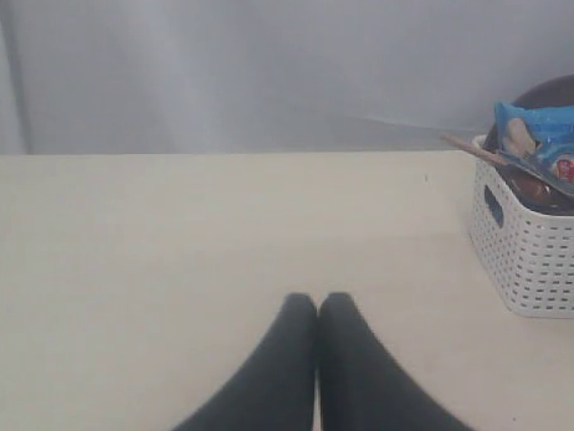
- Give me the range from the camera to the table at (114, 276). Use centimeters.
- 49.7 centimetres
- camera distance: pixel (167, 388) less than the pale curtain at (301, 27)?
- Yes
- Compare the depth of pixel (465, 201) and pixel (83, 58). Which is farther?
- Pixel (83, 58)
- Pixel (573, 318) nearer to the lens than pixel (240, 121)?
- Yes
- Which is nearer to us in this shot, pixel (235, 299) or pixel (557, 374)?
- Pixel (557, 374)
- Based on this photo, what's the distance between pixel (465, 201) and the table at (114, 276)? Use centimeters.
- 34.1 centimetres
